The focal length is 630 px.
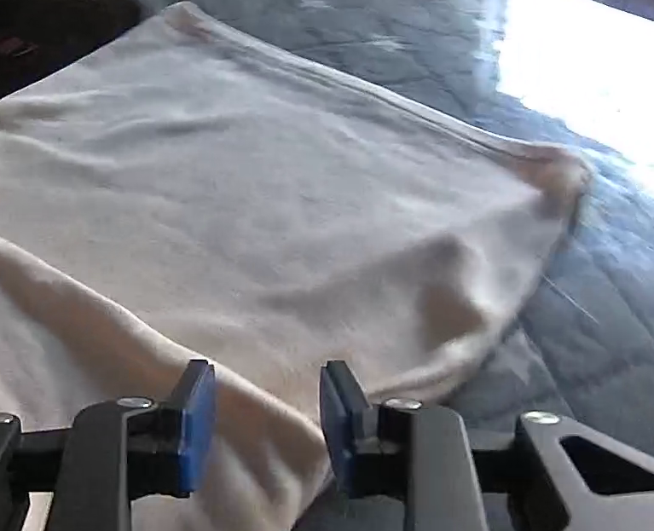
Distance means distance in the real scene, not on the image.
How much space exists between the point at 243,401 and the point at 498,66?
0.308 m

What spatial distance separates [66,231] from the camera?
0.803 ft

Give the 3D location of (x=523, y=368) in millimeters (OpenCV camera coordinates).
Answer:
(73, 38, 225)

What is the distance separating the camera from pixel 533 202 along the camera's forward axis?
10.69 inches

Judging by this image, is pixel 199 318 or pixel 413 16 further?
pixel 413 16

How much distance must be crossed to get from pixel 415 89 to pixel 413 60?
0.039 metres

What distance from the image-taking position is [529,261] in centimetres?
24.7

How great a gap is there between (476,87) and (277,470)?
0.280 meters

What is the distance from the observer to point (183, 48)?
14.15 inches

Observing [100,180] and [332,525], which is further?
[100,180]

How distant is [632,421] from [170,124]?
0.244 metres

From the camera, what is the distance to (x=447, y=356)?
0.691 ft

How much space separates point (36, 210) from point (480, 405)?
19.5 centimetres

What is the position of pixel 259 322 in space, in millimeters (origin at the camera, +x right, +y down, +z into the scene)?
(-23, 20, 219)

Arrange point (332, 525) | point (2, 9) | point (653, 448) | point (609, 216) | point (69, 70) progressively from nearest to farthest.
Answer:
1. point (332, 525)
2. point (653, 448)
3. point (609, 216)
4. point (69, 70)
5. point (2, 9)

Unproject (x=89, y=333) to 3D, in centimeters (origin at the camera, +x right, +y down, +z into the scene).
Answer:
(-7.6, 2.3, 19.6)

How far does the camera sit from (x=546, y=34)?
44.1cm

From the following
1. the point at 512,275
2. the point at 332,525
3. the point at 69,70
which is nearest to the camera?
the point at 332,525

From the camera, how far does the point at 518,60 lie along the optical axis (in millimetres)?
403

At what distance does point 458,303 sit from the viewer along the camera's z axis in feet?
0.744

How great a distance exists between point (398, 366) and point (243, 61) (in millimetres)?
220

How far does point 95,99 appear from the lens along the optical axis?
31.3 centimetres
